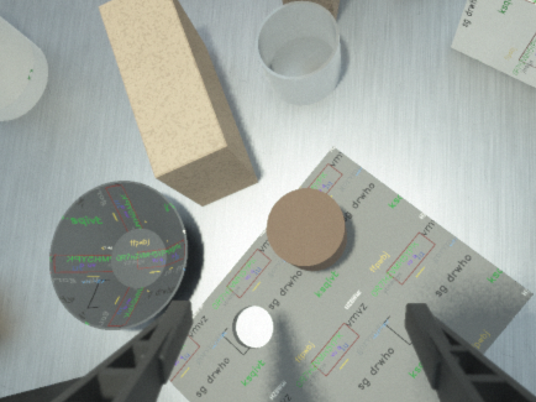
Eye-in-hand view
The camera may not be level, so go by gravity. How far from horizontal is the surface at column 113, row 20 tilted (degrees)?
0
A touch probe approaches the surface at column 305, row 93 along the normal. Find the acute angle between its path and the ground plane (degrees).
1
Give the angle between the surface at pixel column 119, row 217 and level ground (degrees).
48
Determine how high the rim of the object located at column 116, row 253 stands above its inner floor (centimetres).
2.7
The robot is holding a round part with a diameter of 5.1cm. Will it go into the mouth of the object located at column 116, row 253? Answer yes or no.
Yes
